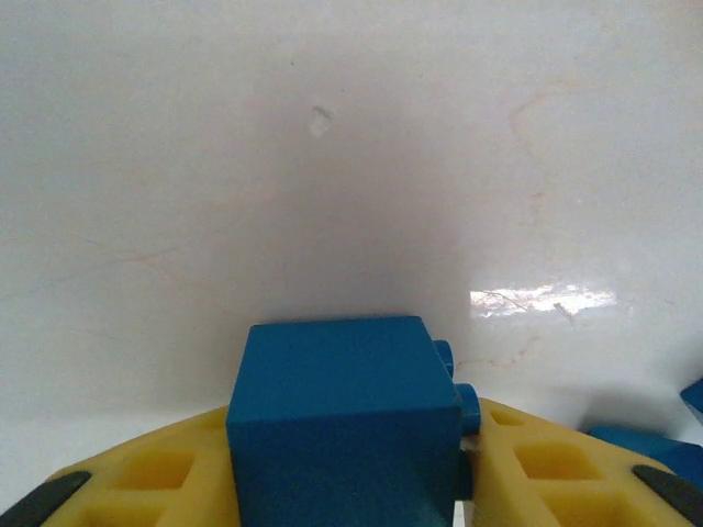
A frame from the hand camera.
Operator: Which is closest to the camera between the surface at (x=254, y=49) and the surface at (x=133, y=433)?
Robot: The surface at (x=254, y=49)
Operator: i need the depth for the surface at (x=240, y=377)
Answer in mm.
Robot: About 80mm
Operator: Please report the distance between the lens and the surface at (x=336, y=354). Answer in mm.
Robot: About 87mm
Operator: If I'm looking through this camera, how far away is the surface at (x=444, y=352) in mm?
Robot: About 97mm
Operator: How far does the surface at (x=298, y=29) lie from the point of view of this shot in mm?
Robot: About 81mm
Operator: Estimate depth: the surface at (x=466, y=236). Answer in mm.
Robot: About 96mm
Operator: Could you tell me how far apart the surface at (x=133, y=433) and the surface at (x=240, y=377) really are in mm?
Robot: About 50mm
